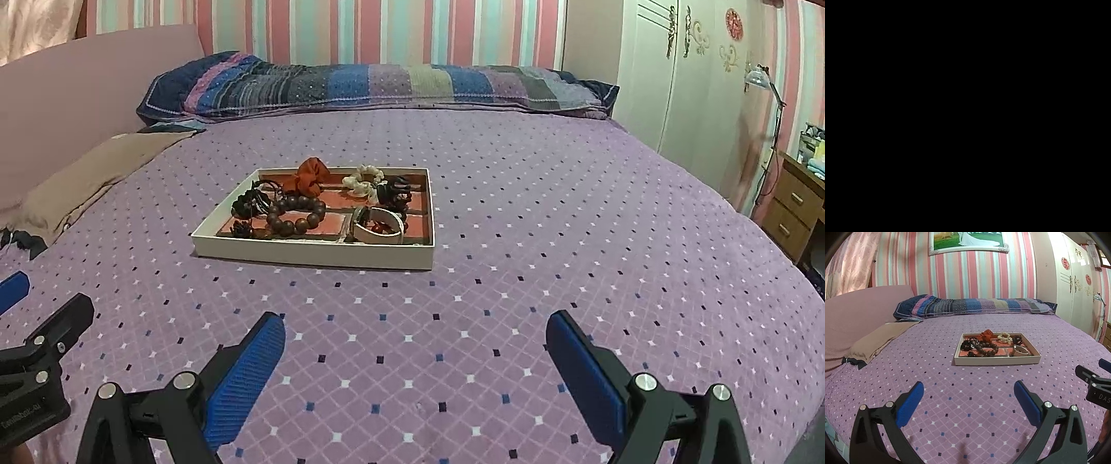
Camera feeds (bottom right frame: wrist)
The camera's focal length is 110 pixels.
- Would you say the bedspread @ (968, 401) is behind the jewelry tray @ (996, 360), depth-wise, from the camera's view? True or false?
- False
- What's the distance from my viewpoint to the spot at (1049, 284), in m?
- 1.133m
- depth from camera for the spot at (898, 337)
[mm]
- 715mm
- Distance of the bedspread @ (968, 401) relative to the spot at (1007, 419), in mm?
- 108mm
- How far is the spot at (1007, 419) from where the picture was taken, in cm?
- 20.5cm
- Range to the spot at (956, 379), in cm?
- 33.3cm
